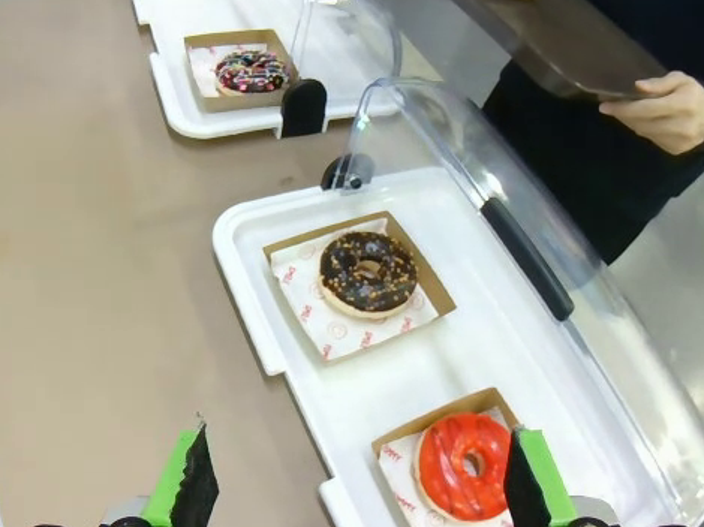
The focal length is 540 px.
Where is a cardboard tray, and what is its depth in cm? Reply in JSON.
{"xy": [265, 36], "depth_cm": 68.9}
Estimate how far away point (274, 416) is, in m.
0.445
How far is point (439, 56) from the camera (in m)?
2.466
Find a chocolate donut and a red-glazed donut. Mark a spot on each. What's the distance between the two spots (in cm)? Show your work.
Chocolate donut: at (369, 273), depth ≈ 50.5 cm
Red-glazed donut: at (459, 440), depth ≈ 42.4 cm
Offset across the image ≈ 15.6 cm
Depth offset = 50.5 - 42.4 = 8.1 cm
Straight-line distance = √(offset across the image² + depth offset²) = √(15.6² + 8.1²) = 17.6 cm
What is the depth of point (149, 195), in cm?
54.2
